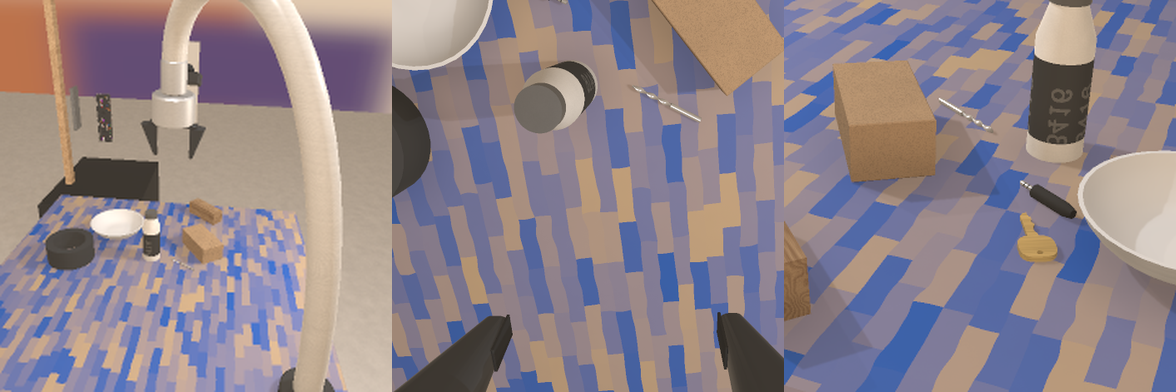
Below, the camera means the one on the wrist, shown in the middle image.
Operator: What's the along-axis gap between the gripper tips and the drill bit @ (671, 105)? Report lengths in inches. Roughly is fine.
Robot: 11 in
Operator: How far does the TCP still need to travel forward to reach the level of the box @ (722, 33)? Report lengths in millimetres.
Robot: 247 mm
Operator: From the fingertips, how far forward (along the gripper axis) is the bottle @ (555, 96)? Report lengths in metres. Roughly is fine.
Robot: 0.16 m
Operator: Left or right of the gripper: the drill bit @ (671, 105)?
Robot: right
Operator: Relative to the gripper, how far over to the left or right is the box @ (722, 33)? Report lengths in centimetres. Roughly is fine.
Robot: right: 7 cm
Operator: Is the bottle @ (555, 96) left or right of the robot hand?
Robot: left
